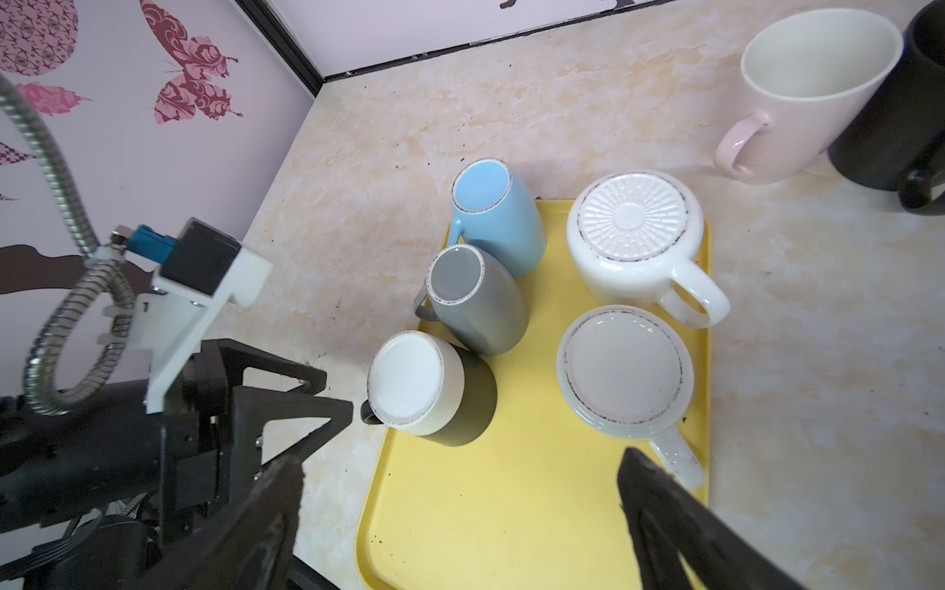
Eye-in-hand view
Q: Should someone who says the pink mug at 818,62 appears right of the gripper in the wrist camera view be corrected?
A: No
Q: If the robot pushed the pink mug at 818,62 sideways toward the blue mug at 496,222, would it push to the right or left, as seen by the camera?
A: Left
